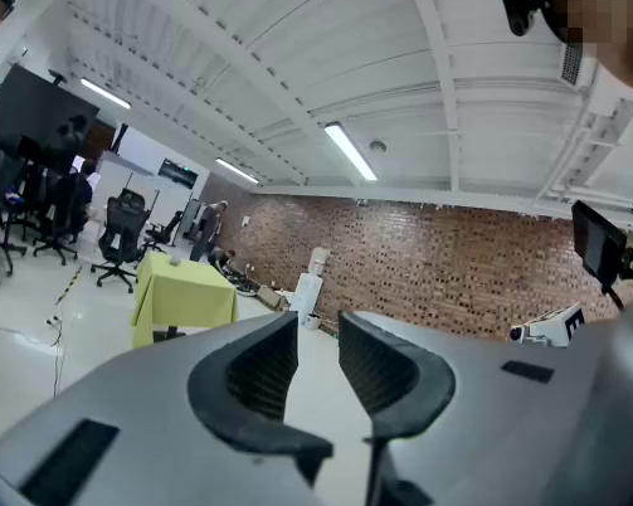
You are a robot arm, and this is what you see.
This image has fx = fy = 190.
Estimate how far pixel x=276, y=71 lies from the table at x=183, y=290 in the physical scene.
About 2.28 m
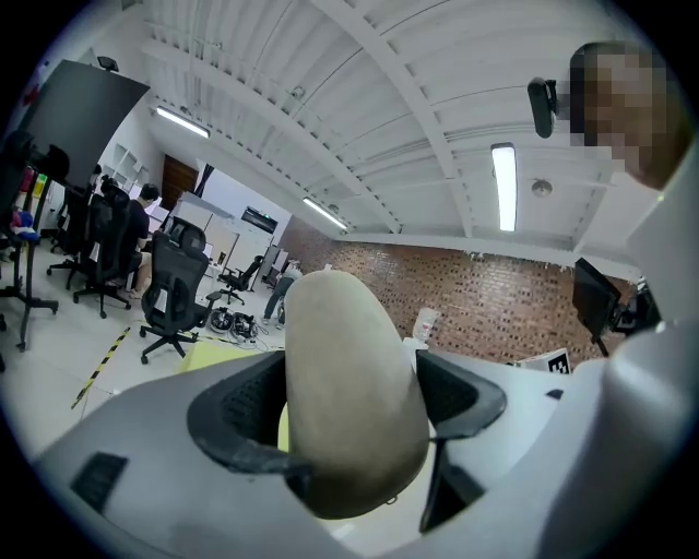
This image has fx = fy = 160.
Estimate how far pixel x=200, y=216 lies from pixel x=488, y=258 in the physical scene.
About 6.05 m
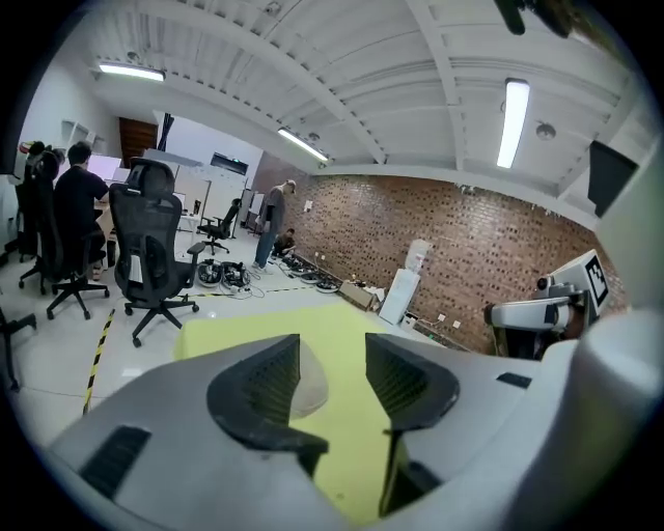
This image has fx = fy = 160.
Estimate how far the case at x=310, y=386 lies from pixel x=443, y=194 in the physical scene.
About 2.90 m
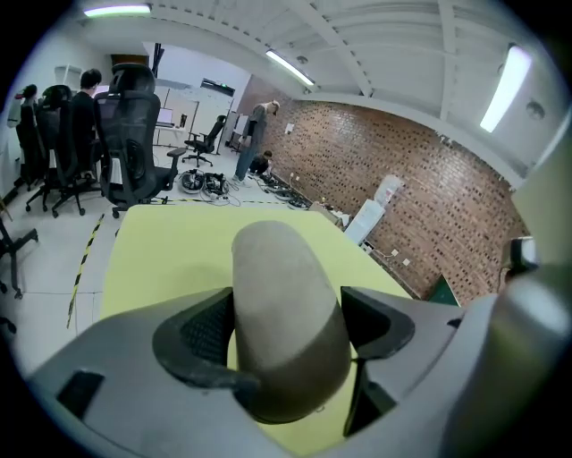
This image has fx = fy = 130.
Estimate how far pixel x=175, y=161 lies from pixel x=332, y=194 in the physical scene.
About 2.59 m
